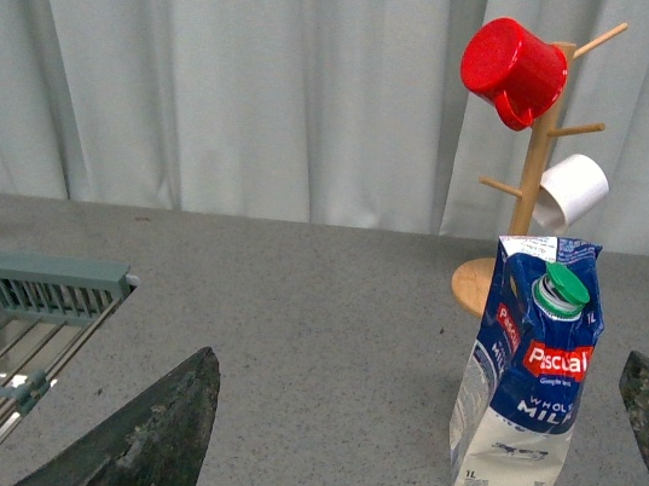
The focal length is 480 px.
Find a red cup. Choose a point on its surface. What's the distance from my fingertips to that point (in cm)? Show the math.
Where the fingertips would meet: at (421, 365), depth ≈ 10.2 cm
Red cup: at (511, 73), depth ≈ 39.7 cm
Forward = object depth − fingertip depth = 39.7 − 10.2 = 29.5 cm
Right of the fingertips ≈ 10.5 cm
Down from the fingertips ≈ -18.7 cm
Straight-line distance = √(forward² + right² + down²) = √(29.5² + 10.5² + (-18.7)²) = 36.5 cm
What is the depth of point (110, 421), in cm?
7.5
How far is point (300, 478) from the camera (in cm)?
38.0
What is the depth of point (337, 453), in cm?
40.0
